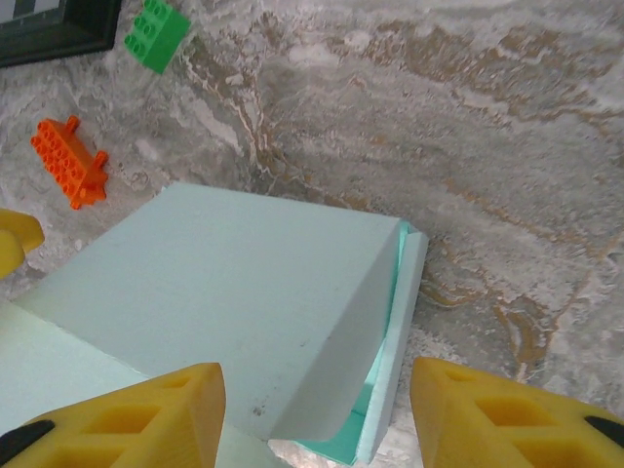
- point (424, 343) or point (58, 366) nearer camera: point (58, 366)
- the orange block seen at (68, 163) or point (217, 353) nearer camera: point (217, 353)
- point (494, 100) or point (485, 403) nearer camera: point (485, 403)
